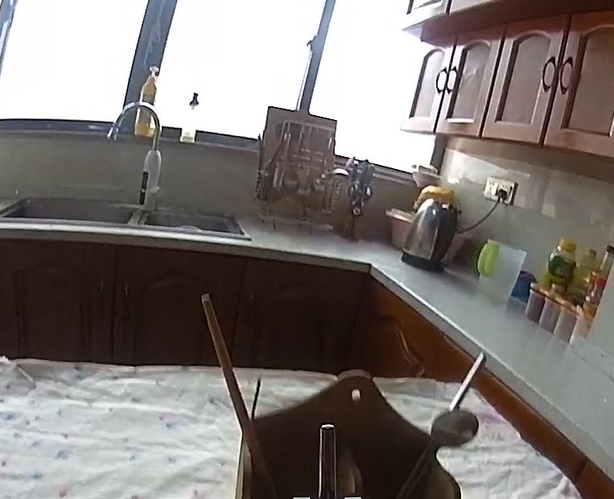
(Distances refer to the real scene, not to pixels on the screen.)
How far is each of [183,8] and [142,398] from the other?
1.79m

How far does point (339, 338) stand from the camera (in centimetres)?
162.7

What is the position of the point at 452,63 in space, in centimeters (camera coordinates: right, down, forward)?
(57.1, -79.4, 192.9)

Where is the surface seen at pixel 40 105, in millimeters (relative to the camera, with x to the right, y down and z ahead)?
(-1065, -652, 1819)

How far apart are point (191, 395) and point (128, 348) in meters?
0.89

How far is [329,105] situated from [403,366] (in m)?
1.29

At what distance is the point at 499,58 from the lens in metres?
1.63

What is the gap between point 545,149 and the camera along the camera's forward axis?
1427 mm

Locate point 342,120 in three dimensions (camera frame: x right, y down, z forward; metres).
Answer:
(0.150, -0.582, 2.209)

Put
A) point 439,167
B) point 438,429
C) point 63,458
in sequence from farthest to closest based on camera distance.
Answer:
1. point 439,167
2. point 63,458
3. point 438,429

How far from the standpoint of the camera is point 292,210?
6.653ft

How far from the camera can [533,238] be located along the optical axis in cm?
177.0

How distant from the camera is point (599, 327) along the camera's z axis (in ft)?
3.69

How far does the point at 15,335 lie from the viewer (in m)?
1.34

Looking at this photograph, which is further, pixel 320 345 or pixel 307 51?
pixel 307 51

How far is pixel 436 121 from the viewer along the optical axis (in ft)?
6.54

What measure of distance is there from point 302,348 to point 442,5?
1416 mm

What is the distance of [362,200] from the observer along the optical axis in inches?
80.67

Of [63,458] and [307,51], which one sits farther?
[307,51]

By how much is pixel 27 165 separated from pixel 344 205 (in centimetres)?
128.2

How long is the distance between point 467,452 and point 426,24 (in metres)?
1.81

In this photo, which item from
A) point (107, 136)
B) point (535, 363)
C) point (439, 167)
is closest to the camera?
point (535, 363)

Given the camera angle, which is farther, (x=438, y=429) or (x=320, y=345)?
(x=320, y=345)
